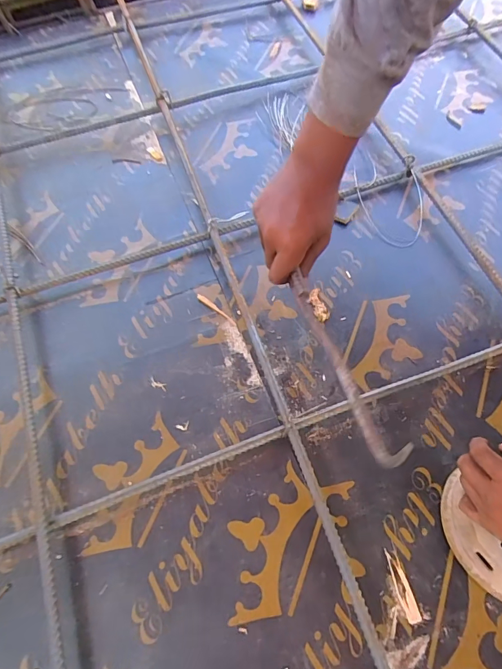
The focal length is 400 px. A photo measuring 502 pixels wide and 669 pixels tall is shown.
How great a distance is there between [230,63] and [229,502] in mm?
820

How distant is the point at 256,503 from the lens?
44.5 cm

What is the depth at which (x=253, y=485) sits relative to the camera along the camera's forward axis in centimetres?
45.6

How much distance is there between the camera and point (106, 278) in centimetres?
61.1

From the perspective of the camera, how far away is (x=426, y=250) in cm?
60.0

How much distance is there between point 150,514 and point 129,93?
0.759m

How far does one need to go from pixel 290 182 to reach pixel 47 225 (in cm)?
43.7

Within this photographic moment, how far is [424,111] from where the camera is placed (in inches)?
28.83

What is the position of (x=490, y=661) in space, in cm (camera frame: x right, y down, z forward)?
(23.9, 32.8, 36.5)

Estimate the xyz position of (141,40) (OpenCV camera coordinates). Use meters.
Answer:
(-0.215, -0.582, 0.853)

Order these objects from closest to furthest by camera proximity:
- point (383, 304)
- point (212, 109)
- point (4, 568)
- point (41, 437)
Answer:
point (4, 568)
point (41, 437)
point (383, 304)
point (212, 109)

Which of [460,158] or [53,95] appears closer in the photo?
[460,158]

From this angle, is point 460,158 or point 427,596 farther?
point 460,158

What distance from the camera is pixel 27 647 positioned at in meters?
0.403

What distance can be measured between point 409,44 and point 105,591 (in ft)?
1.884

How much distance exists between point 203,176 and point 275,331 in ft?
1.033

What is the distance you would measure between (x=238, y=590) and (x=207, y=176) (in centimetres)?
60.8

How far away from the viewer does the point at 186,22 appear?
87.6cm

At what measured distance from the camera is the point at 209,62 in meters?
0.831

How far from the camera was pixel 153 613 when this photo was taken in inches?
15.93

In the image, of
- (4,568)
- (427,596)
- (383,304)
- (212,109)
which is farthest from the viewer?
(212,109)

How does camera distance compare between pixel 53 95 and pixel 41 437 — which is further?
pixel 53 95

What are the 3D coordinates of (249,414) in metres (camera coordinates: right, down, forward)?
(-0.001, 0.104, 0.503)
